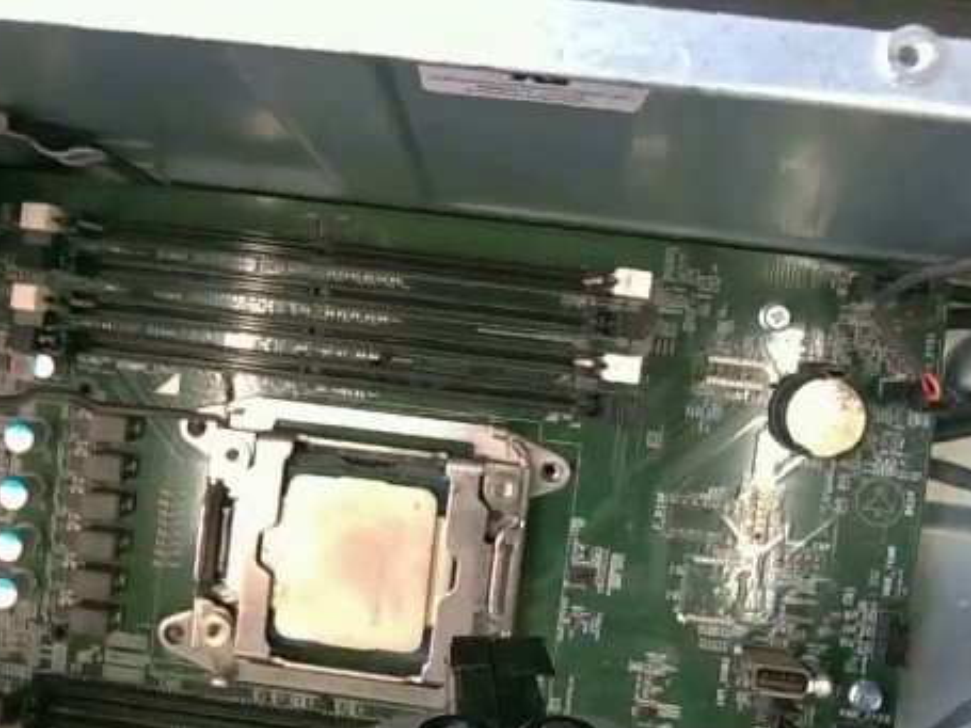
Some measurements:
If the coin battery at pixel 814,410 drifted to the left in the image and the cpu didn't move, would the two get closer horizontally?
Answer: Yes.
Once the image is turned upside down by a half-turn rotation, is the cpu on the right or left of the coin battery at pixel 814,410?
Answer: Right.
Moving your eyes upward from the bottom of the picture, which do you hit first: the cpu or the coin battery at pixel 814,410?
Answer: The cpu.
